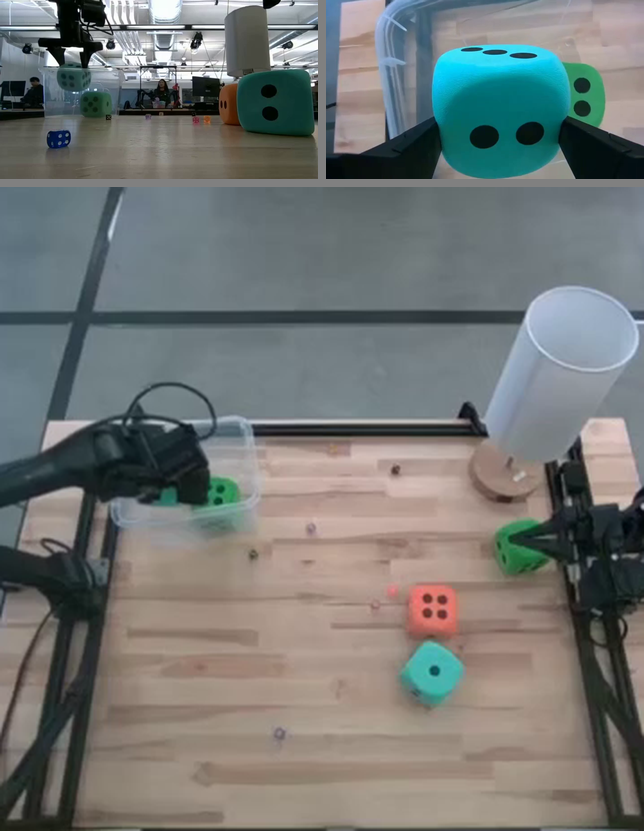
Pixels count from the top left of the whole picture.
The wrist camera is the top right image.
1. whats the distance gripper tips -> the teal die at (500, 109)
The teal die at (500, 109) is 3.0cm away.
